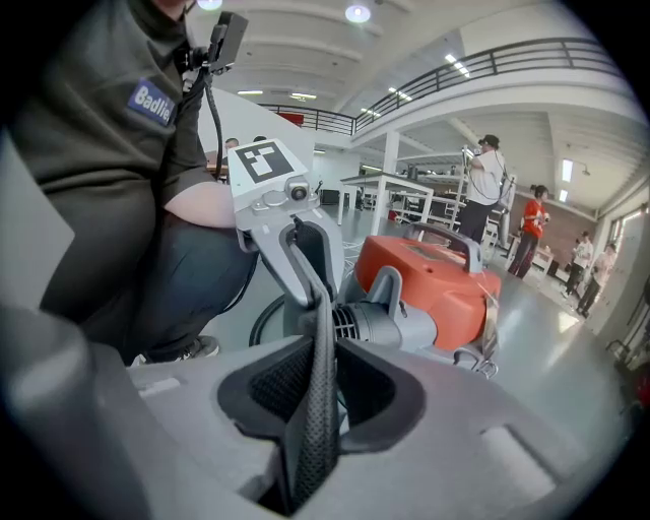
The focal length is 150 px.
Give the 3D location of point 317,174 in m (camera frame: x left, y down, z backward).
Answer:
(0.316, -3.215, -5.309)

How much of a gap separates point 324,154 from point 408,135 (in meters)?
3.025

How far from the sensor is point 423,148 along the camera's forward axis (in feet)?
11.055

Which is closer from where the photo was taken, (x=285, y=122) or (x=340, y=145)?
(x=285, y=122)

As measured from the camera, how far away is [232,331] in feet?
1.463

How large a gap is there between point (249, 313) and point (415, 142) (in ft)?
16.984

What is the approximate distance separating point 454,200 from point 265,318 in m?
2.789

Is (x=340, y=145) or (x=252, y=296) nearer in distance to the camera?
(x=252, y=296)

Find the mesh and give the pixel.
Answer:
[314,405]

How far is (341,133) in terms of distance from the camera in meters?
4.191

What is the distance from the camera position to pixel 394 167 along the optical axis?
3.034 m

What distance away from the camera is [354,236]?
5.544ft

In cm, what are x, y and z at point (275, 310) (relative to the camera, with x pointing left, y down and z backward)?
(18.8, 19.1, -54.6)

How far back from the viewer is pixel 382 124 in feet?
9.278

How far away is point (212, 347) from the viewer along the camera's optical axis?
0.356 metres

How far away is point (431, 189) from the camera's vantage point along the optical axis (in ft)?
4.254

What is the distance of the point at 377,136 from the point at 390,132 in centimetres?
54.1

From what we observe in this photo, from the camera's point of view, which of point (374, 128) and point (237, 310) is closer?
point (237, 310)
